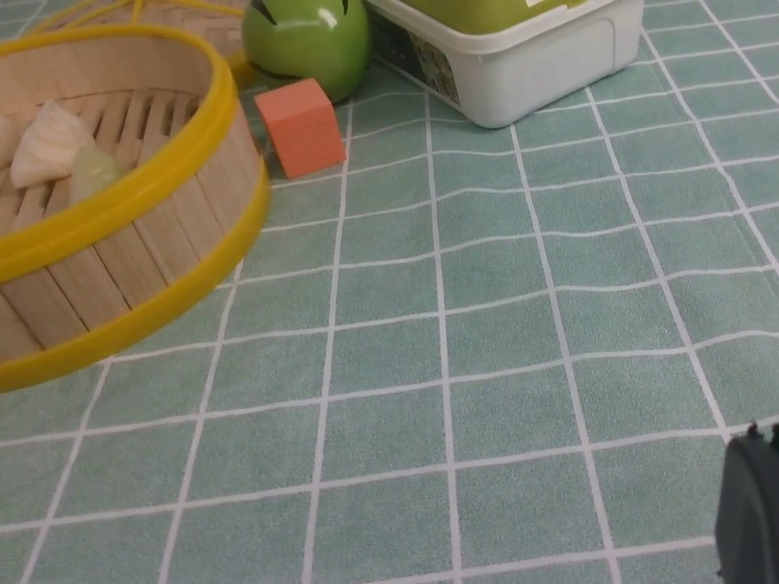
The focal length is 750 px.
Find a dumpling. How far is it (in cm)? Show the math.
Position in the image: (57, 134)
Opposite edges: (24, 187), (74, 115)
Size in pixels = sqrt((74 - 24)^2 + (187 - 115)^2) = 88 px
True size ≈ 4.5 cm
Depth = focal length * true size / size in pixels = 750 * 4.5 / 88 = 38.4 cm
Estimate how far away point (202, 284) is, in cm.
34.7
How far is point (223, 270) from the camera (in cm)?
35.6
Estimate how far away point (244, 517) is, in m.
0.259
